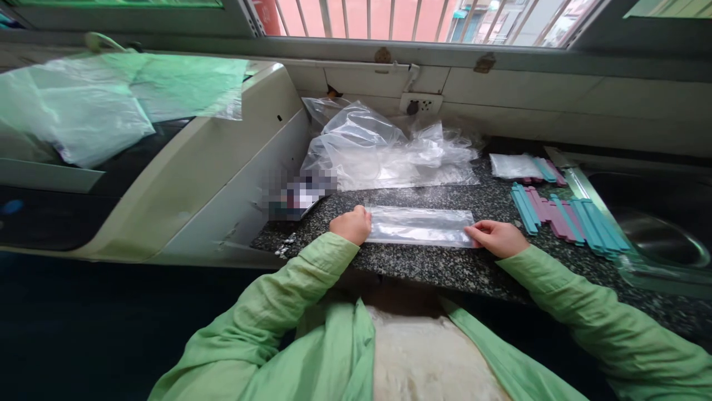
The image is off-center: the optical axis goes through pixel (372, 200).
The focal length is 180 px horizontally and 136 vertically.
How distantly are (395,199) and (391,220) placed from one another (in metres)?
0.071

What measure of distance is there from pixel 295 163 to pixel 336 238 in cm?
36.8

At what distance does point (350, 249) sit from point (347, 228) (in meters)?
0.043

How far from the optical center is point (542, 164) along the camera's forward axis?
1.485ft

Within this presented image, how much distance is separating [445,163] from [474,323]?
43.8 centimetres

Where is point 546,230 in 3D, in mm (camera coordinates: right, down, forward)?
(355, 81, 358)

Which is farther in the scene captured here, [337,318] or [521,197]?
[521,197]

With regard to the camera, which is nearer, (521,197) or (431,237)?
(431,237)

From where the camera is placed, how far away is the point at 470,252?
1.081 feet

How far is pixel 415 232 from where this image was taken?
0.336 meters

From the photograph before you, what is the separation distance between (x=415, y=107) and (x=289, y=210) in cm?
53.8

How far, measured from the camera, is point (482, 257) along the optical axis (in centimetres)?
32.4

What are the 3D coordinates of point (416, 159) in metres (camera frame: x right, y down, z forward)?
(0.108, -0.133, 0.426)

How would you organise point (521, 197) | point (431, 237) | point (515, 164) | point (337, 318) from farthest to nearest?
point (515, 164), point (521, 197), point (431, 237), point (337, 318)

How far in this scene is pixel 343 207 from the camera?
0.393 m

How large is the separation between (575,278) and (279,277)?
0.407 metres

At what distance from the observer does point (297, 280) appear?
246 millimetres

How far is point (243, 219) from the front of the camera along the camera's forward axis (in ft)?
1.257

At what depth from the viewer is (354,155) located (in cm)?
48.0

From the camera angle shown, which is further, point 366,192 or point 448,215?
point 366,192

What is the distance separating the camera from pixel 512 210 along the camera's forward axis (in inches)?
15.27

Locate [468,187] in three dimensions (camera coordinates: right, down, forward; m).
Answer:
(0.236, -0.041, 0.431)

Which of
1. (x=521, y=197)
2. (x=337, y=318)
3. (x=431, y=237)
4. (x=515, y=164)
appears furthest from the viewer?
(x=515, y=164)
